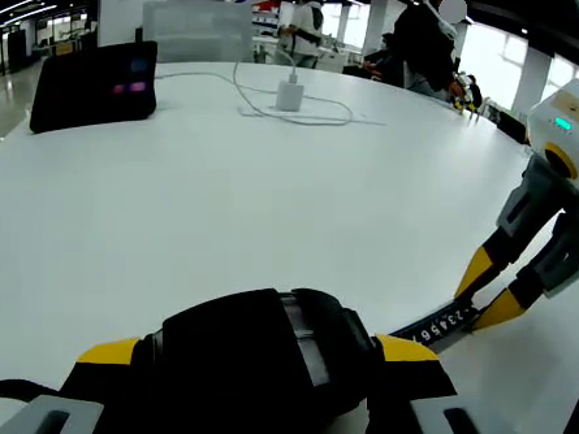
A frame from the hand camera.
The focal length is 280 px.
[INFO] range to the black case at [246, 399]: 6.2 cm.
[INFO] closer to camera (the surface at [437, 169] vs the surface at [312, 59]): The surface at [437, 169].
[INFO] closer to camera (the surface at [122, 285] vs the surface at [292, 134]): The surface at [122, 285].
[INFO] the surface at [159, 241] camera range: 19.8 cm.
